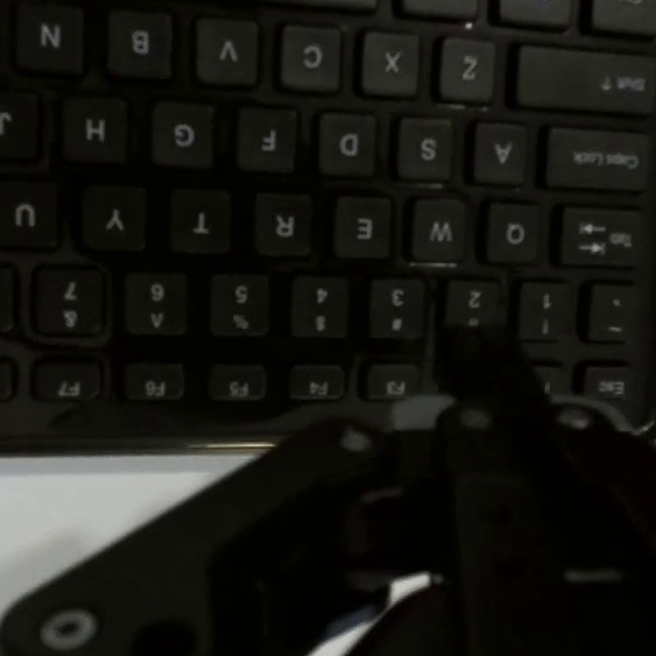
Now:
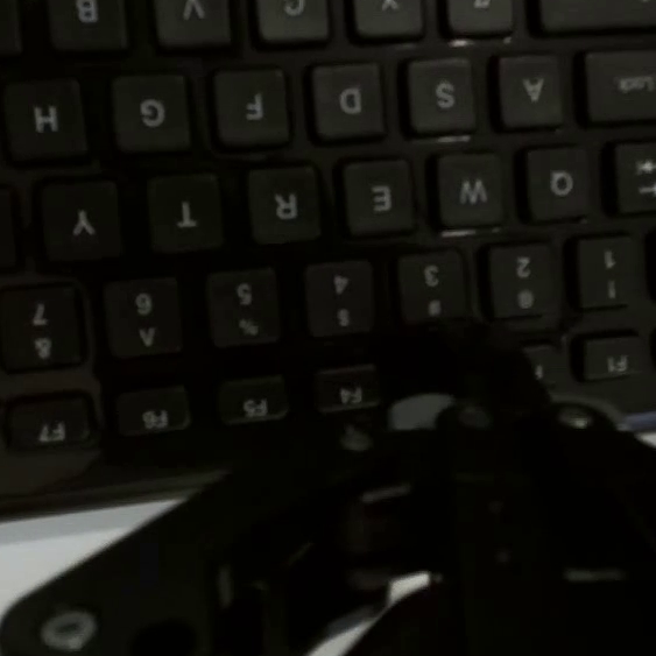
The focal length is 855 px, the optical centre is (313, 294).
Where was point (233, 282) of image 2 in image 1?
[233, 283]
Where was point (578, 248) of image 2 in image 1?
[522, 289]
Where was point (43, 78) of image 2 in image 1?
[97, 96]
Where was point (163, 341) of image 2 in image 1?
[169, 325]
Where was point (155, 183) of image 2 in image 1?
[179, 194]
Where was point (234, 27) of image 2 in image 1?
[260, 71]
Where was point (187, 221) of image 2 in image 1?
[201, 229]
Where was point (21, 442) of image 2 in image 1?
[43, 393]
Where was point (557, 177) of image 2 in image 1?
[512, 228]
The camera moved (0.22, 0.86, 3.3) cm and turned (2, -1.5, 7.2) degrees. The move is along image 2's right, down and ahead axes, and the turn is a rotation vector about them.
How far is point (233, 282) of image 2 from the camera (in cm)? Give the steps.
Match in image 1: (233, 283)
Lens distortion: small
With the camera's turn undone = (233, 283) rotated by (-2, 1.5, -7.2) degrees = (257, 321)
Shift in y = 321 − 282 = 39 px
Pixels from centre = 321 − 294 = 27 px
Depth = (focal length × move down − pixels from centre × move ahead) ÷ shift = (855 × 0.86 − 27 × 3.3) ÷ 39 = (735.3 − 89.1) ÷ 39 = 646.2 ÷ 39 = 16.6 cm
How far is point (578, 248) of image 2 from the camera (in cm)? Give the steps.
Match in image 1: (522, 289)
Lens distortion: small
With the camera's turn undone = (522, 289) rotated by (-2, 1.5, -7.2) degrees = (545, 291)
Shift in y = 291 − 248 = 43 px
Pixels from centre = 291 − 294 = -3 px
Depth = (focal length × move down − pixels from centre × move ahead) ÷ shift = (855 × 0.86 − (-3) × 3.3) ÷ 43 = (735.3 − (-9.9)) ÷ 43 = 745.2 ÷ 43 = 17.3 cm
